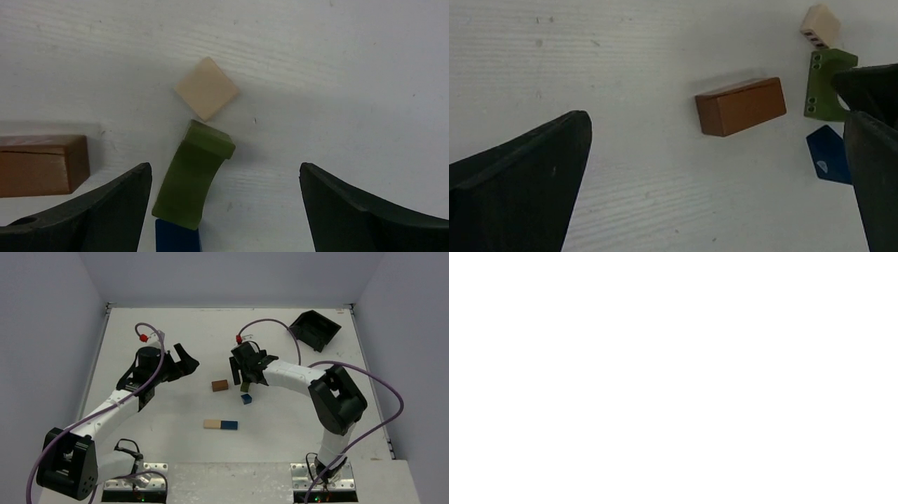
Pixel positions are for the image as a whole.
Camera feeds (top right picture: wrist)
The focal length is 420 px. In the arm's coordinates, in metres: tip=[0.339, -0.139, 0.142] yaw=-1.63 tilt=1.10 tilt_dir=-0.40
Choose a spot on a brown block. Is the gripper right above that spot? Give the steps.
Brown block: pixel (740, 106)
Going straight down, the gripper lands at: (594, 139)
Error right in the image ≈ 0.094 m
Error up in the image ≈ 0.023 m
Image right, in the arm's axes = (cos(yaw), sin(yaw)) = (cos(-1.63), sin(-1.63)) = (-0.059, -0.998)
Image up, in the arm's axes = (-sin(yaw), cos(yaw)) = (0.998, -0.059)
Move = error right * image right + error up * image up = 0.094 * (-0.059, -0.998) + 0.023 * (0.998, -0.059) = (0.017, -0.095) m
New position = tip + move = (0.339, -0.139) + (0.017, -0.095) = (0.356, -0.234) m
Distance to move = sqrt(0.017^2 + (-0.095)^2) = 0.097 m
Lined up (within 0.02 m)? 0.097 >= 0.02, so no
